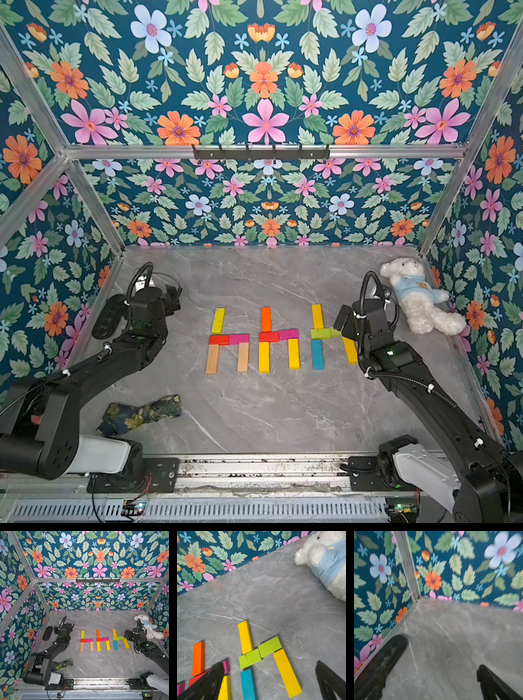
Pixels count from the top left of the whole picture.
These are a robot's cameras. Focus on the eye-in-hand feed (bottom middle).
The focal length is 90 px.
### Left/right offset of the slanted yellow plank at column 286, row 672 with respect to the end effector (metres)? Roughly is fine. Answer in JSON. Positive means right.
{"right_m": 0.05}

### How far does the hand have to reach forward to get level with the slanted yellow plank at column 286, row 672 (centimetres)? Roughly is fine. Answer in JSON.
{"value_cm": 8}

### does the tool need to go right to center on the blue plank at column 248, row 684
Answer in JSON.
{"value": false}

